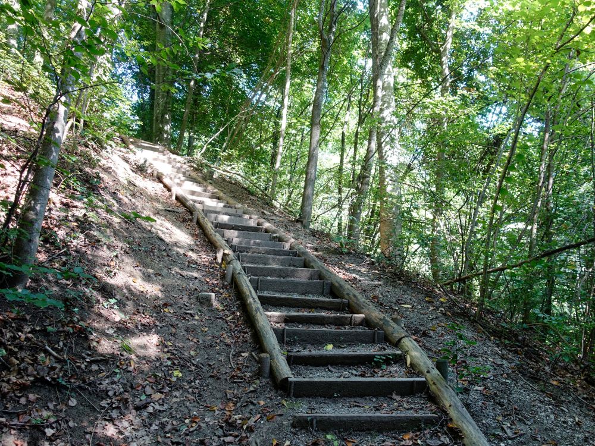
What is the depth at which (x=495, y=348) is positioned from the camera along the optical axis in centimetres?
529

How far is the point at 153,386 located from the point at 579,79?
7121mm

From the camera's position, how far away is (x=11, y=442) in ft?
8.63

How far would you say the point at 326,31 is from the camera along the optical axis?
32.6 feet

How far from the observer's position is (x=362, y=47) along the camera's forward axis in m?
17.7

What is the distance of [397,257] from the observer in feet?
25.9

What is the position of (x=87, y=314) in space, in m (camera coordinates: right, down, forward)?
(-2.35, 1.03, 4.03)

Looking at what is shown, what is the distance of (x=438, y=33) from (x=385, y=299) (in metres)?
12.5

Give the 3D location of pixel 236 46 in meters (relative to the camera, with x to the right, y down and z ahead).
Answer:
(-2.99, -8.68, 17.72)

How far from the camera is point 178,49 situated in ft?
11.7

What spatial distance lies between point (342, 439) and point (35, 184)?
3728 millimetres

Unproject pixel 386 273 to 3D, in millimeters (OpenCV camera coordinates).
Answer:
(1848, 1044, 7504)

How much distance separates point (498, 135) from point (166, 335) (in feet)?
32.1

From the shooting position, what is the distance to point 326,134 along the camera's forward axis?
54.9 feet

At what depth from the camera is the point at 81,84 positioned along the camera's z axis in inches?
161

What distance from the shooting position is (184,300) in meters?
5.38

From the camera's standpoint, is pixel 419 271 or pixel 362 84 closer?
pixel 419 271

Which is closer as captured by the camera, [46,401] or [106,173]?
[46,401]

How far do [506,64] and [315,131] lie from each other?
456 cm

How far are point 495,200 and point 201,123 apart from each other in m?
17.1

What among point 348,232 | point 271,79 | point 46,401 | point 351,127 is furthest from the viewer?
point 351,127

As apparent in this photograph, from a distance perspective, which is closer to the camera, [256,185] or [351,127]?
[256,185]

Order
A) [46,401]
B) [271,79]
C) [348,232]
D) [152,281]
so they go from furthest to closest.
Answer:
1. [271,79]
2. [348,232]
3. [152,281]
4. [46,401]
